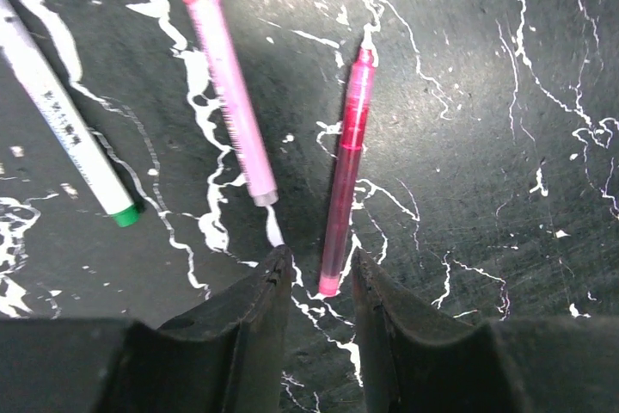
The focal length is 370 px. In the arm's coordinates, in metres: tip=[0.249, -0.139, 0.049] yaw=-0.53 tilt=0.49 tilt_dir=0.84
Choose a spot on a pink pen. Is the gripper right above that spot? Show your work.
Pink pen: at (258, 163)
Where the gripper would land: (313, 221)
Offset right in the picture ≈ -0.024 m
Offset up in the picture ≈ 0.032 m
Picture right, in the arm's axes = (cos(yaw), sin(yaw)) = (cos(-0.53), sin(-0.53)) = (0.863, -0.506)
Picture up, in the arm's axes = (-sin(yaw), cos(yaw)) = (0.506, 0.863)
Move = offset right * picture right + offset up * picture up = -0.024 * (0.863, -0.506) + 0.032 * (0.506, 0.863) = (-0.005, 0.040) m
Goal = tip + move = (0.249, -0.139) + (-0.005, 0.040) = (0.244, -0.099) m
Length of the move = sqrt((-0.005)^2 + 0.040^2) = 0.040 m
Lined up (within 0.02 m)? 0.040 >= 0.02, so no
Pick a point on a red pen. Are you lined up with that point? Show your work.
Red pen: at (364, 66)
Where the gripper would land: (313, 221)
Offset right in the picture ≈ 0.019 m
Offset up in the picture ≈ 0.070 m
Picture right, in the arm's axes = (cos(yaw), sin(yaw)) = (cos(-0.53), sin(-0.53)) = (0.863, -0.506)
Picture up, in the arm's axes = (-sin(yaw), cos(yaw)) = (0.506, 0.863)
Move = offset right * picture right + offset up * picture up = 0.019 * (0.863, -0.506) + 0.070 * (0.506, 0.863) = (0.052, 0.051) m
Goal = tip + move = (0.249, -0.139) + (0.052, 0.051) = (0.301, -0.088) m
Length of the move = sqrt(0.052^2 + 0.051^2) = 0.073 m
Lined up (within 0.02 m)? 0.073 >= 0.02, so no
